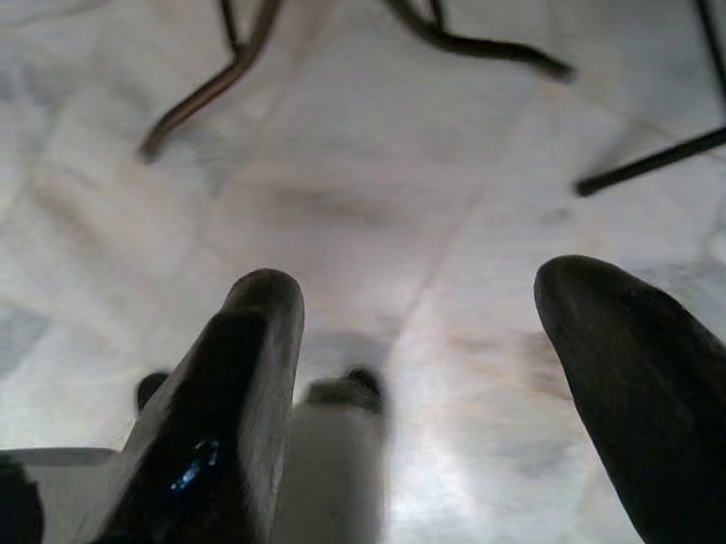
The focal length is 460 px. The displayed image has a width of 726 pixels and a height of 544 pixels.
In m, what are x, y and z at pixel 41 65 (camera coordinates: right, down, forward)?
(-0.564, -0.362, 0.801)

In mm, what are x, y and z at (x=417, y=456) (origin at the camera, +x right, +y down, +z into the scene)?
(72, 243, 606)

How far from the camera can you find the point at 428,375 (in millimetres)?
611

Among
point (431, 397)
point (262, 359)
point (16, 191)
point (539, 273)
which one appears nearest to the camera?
point (262, 359)

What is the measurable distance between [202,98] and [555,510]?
685 millimetres

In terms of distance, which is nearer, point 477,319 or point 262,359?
point 262,359

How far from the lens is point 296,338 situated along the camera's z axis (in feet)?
0.32

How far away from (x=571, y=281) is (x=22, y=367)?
0.77 metres

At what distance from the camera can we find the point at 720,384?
0.198ft

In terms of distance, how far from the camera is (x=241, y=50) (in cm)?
49.4

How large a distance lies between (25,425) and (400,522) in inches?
20.96

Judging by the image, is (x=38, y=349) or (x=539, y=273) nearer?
(x=539, y=273)

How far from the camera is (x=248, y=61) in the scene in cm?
50.7

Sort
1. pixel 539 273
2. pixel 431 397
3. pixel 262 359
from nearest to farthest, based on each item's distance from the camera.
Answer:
pixel 262 359 < pixel 539 273 < pixel 431 397

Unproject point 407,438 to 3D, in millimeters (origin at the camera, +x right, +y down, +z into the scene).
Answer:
(59, 219, 608)

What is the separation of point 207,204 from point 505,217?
41.4cm

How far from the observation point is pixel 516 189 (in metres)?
0.62

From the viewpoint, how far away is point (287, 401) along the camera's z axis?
8.7 cm

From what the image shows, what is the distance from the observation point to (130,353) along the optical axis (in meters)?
0.64

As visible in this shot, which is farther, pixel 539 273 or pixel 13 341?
pixel 13 341

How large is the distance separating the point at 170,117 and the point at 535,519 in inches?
27.61

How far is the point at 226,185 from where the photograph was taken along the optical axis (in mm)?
650

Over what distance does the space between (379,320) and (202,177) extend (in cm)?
32.2
